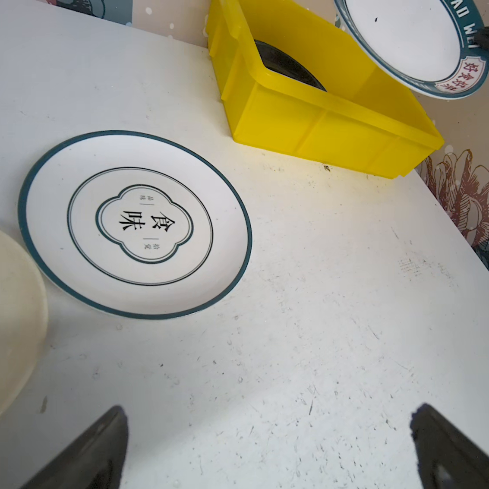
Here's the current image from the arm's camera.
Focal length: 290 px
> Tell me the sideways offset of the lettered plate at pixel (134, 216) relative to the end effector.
Left: 11.5 centimetres.
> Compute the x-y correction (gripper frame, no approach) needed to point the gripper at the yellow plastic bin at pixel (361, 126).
Right: 13.4 centimetres, then up: 5.3 centimetres.
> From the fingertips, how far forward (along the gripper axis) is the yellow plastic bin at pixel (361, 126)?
About 37.2 centimetres.
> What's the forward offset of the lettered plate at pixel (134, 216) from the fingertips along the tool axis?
About 18.1 centimetres.
